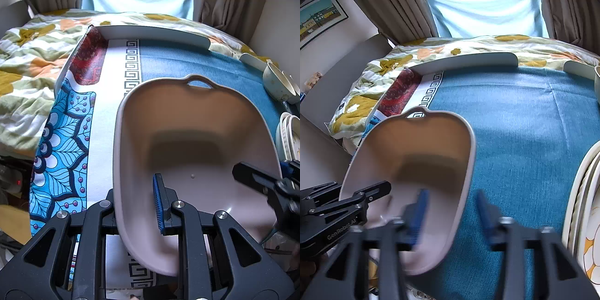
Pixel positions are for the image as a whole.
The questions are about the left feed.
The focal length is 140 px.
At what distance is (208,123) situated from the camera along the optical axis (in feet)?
0.492

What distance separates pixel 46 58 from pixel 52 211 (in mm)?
714

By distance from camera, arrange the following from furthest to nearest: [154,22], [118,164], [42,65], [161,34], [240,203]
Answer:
[154,22] → [42,65] → [161,34] → [240,203] → [118,164]

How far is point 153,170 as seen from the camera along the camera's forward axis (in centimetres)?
14.2

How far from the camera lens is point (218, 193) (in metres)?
0.144

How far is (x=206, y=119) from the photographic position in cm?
14.6

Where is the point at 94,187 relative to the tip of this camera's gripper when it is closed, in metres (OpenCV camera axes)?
(-0.050, 0.012, 0.002)

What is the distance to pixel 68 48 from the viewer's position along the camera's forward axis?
0.489 m

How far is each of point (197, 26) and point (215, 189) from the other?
3.798 ft

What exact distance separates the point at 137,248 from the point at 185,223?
2.8cm

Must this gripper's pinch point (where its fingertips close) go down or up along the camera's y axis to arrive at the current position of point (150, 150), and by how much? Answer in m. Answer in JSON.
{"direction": "up", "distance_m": 0.027}

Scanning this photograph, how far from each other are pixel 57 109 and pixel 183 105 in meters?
0.141

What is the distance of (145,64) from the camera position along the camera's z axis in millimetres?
213

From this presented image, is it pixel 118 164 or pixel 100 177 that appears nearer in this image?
pixel 118 164

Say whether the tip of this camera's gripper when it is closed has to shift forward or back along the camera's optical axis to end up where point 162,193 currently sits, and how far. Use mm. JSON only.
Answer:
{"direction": "back", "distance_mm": 41}

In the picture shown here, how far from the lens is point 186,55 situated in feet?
0.794

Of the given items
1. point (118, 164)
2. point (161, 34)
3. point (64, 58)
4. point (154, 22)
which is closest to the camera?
point (118, 164)

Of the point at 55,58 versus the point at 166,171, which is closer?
the point at 166,171

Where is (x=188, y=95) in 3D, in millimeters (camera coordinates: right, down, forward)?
(36, -51, 124)

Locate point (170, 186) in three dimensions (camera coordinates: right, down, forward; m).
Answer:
(0.020, 0.037, 0.140)

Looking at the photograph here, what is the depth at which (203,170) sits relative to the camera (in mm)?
150

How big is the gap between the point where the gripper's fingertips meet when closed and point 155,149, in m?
0.034

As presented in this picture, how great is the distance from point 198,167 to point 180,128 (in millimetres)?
49

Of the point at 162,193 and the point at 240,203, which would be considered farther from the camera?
the point at 240,203

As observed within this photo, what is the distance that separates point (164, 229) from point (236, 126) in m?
0.134

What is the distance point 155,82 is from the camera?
108 mm

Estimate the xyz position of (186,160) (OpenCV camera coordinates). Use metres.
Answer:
(0.039, 0.012, 0.150)
